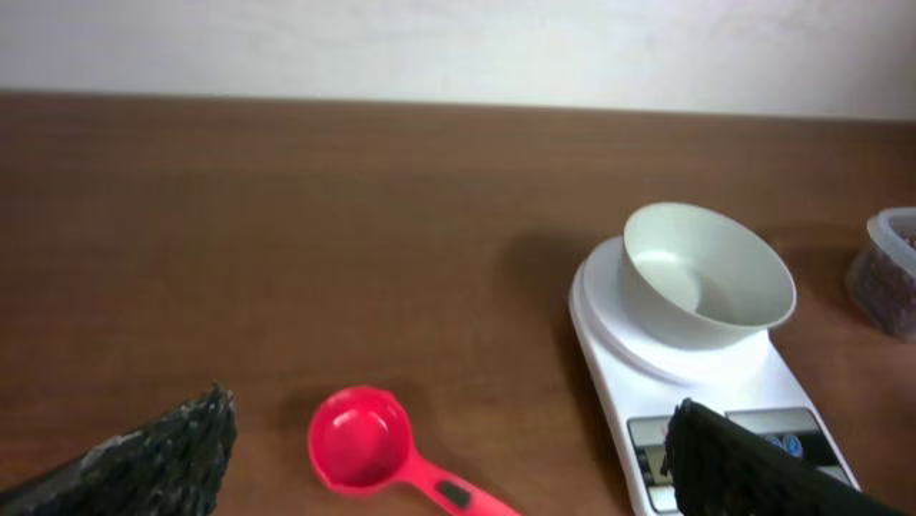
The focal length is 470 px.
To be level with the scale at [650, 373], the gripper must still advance 7.3 inches.
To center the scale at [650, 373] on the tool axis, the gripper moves 5.3 inches right and 5.6 inches down.
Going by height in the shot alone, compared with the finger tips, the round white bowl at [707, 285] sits higher.
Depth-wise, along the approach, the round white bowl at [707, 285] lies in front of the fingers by 9.9 inches.
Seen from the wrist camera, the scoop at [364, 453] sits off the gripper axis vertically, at 6.1 inches down.
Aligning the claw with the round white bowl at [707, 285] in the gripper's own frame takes 7.8 inches right and 4.3 inches down.
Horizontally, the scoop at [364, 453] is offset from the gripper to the left.
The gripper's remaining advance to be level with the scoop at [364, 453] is 5.0 inches.
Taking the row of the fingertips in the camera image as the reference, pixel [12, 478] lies below it.
